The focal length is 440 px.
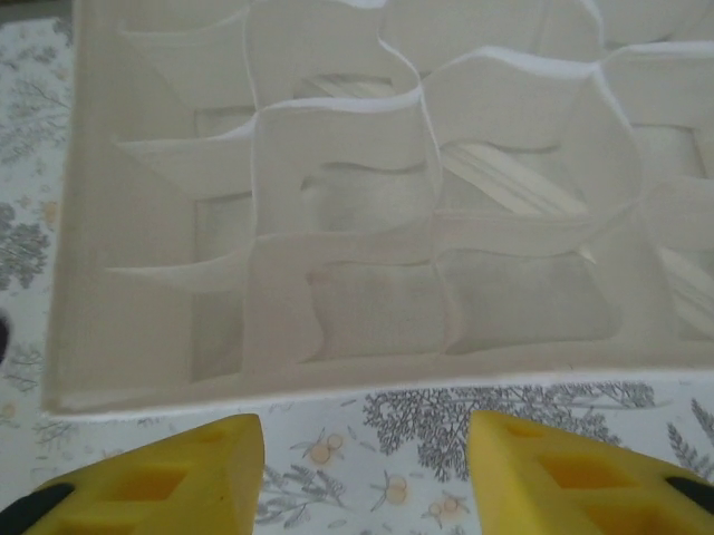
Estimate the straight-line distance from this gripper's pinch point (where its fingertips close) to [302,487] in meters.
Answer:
0.19

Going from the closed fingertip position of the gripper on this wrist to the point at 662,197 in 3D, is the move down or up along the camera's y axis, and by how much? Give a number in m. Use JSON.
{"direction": "up", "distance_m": 0.063}

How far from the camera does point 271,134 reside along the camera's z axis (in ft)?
0.68

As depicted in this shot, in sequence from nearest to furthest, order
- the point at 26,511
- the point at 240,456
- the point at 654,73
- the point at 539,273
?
the point at 26,511, the point at 240,456, the point at 654,73, the point at 539,273

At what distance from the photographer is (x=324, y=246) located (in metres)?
0.19

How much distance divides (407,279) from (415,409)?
0.08 metres

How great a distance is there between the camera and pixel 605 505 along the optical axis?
0.191 feet

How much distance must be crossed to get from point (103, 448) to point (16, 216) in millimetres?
190

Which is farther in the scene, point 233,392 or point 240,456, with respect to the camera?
point 233,392

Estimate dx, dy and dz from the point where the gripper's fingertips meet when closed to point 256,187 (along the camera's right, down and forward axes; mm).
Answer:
(-49, -72, 106)

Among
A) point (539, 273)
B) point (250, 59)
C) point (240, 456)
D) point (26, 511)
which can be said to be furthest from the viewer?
point (539, 273)

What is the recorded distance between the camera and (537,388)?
24.0cm

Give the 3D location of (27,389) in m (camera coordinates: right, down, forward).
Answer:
(-0.229, 0.084, 0.295)

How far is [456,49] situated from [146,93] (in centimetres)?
17.1

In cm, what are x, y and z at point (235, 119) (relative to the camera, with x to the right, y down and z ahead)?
(-8.5, -10.1, 29.7)

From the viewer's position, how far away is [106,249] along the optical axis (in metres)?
0.20

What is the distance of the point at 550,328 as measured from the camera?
0.24 meters

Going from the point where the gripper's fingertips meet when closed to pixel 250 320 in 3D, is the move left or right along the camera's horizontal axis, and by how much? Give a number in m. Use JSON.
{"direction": "left", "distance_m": 0.046}

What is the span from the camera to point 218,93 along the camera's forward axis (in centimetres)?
27.3

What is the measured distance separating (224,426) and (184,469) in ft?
0.04

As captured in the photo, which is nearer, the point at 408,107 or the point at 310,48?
the point at 408,107

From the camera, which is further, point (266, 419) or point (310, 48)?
point (266, 419)

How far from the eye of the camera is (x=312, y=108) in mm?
205

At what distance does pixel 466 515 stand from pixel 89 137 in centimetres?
27.2

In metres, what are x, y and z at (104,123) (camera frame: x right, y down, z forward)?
(-0.126, -0.071, 0.213)

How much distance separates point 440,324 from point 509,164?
0.11 metres

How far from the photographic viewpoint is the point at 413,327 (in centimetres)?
25.8
